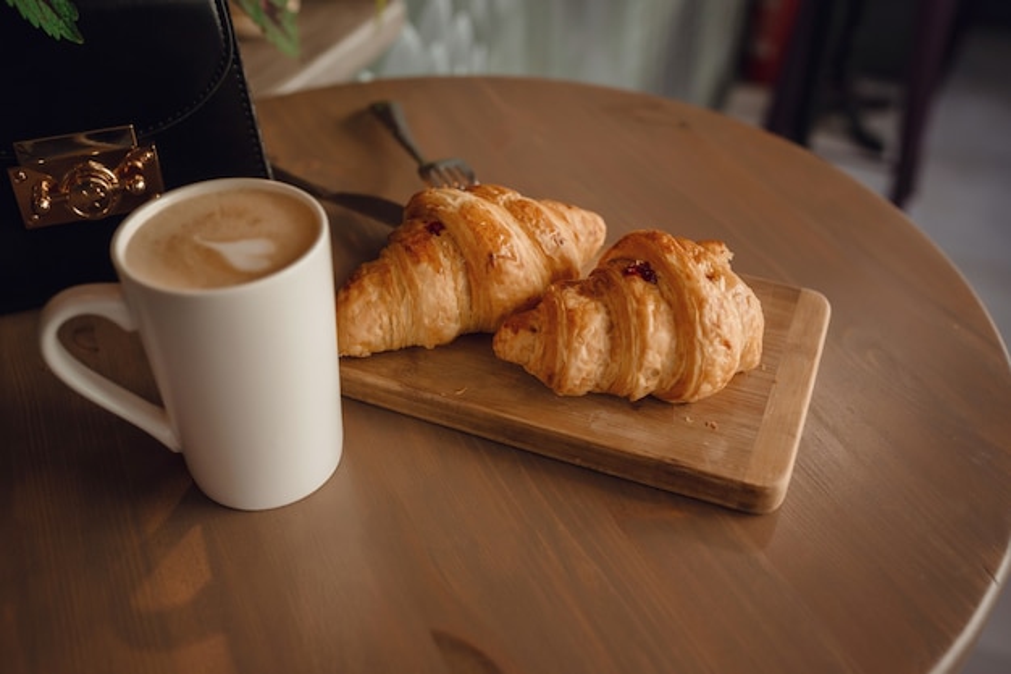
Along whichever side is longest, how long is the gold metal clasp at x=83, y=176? 0.065 m
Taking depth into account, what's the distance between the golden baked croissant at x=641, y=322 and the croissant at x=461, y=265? 0.088 m
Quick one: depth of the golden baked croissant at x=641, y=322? 0.562 m
